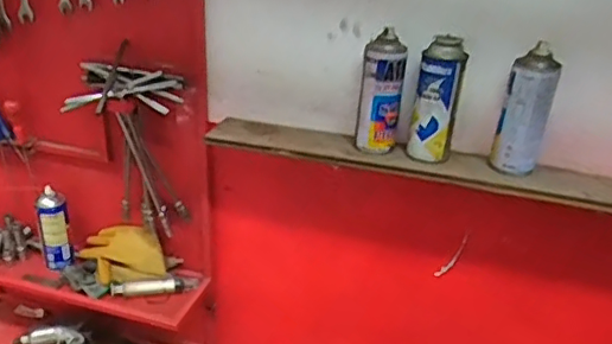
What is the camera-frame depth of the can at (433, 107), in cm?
98.4
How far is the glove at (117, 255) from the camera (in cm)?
135.3
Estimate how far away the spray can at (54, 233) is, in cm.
137.8
